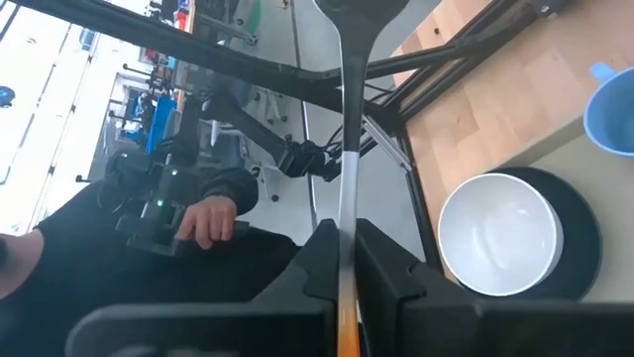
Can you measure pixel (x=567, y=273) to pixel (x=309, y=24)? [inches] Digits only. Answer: 121.4
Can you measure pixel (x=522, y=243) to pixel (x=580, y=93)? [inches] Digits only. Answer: 8.1
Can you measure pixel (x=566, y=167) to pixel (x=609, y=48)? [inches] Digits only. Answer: 5.9
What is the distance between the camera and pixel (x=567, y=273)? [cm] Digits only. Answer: 36.6
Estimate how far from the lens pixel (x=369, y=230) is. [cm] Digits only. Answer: 8.8
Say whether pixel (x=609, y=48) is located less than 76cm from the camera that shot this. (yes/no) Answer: Yes.
